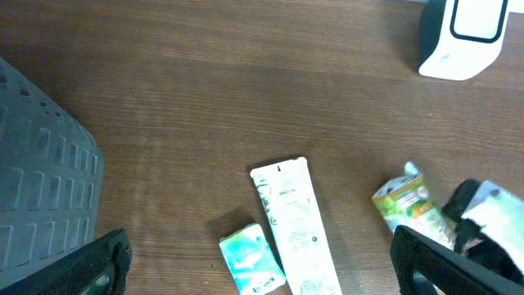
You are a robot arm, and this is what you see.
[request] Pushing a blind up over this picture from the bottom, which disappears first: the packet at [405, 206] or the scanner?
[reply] The packet
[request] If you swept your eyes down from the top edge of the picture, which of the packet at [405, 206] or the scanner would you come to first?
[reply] The scanner
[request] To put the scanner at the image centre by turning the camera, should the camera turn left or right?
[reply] Right
